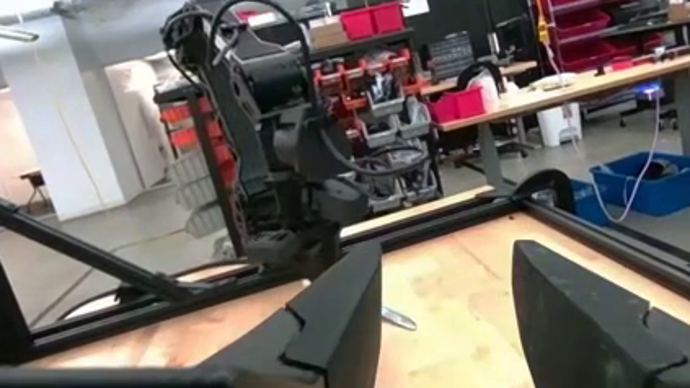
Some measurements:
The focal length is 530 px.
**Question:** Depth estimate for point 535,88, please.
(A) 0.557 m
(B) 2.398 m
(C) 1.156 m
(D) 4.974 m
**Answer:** (B) 2.398 m

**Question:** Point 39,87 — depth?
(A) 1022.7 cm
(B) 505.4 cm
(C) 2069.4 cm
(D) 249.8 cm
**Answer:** (B) 505.4 cm

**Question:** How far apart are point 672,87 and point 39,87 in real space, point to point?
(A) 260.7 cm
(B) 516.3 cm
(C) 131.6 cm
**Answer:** (B) 516.3 cm

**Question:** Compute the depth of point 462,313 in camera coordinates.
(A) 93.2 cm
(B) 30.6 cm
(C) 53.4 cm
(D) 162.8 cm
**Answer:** (C) 53.4 cm

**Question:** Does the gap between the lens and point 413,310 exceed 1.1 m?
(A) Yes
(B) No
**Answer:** (B) No

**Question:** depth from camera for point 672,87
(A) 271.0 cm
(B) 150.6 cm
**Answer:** (A) 271.0 cm

